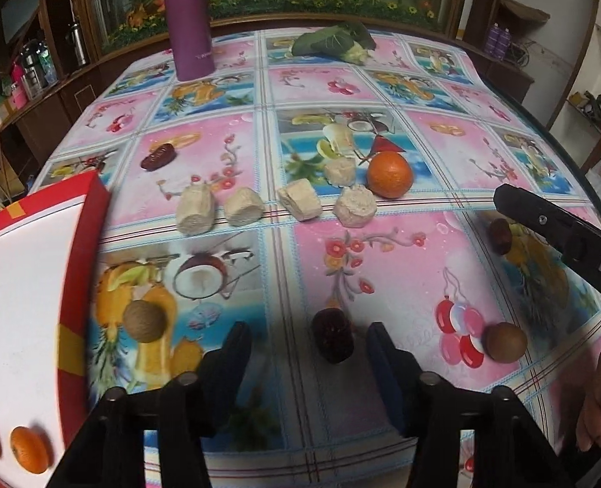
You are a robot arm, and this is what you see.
**Check whether the distance from the camera to the surface at column 192, row 222 exceeds 10 cm.**
Yep

**Check whether the distance from the camera to the surface at column 491, row 120 exceeds 20 cm.**
Yep

**Check whether the distance from the camera to the surface at column 318, row 36 exceeds 14 cm.**
Yep

**Check whether the distance from the camera to the surface at column 154, row 145 exceeds 45 cm.**
Nope

